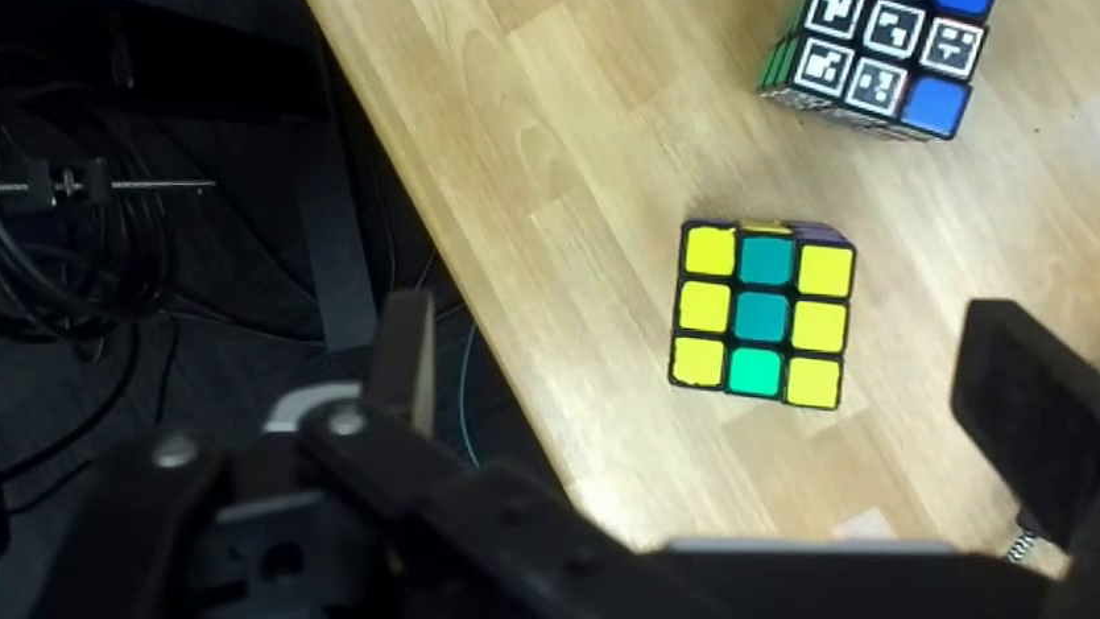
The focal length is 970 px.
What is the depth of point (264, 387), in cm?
115.9
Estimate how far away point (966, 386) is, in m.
0.16
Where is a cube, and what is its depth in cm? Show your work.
Pixel: (764, 291)
Endpoints: (752, 396), (771, 223)
Size in pixels = sqrt((771 - 752)^2 + (396 - 223)^2) = 174 px
Real size: about 5.4 cm
Distance from the camera = focal length * real size / size in pixels = 970 * 5.4 / 174 = 30.1 cm
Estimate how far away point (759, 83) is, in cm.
35.1
